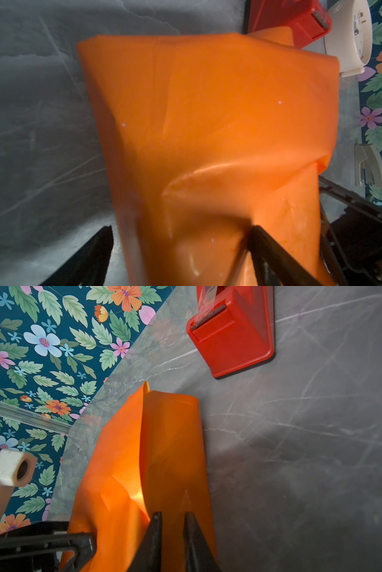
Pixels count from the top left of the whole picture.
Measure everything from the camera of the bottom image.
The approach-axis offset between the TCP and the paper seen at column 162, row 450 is 0.036 m.
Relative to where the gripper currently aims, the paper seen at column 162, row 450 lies 0.005 m left and 0.021 m up.
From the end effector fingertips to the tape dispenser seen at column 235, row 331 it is 0.136 m.
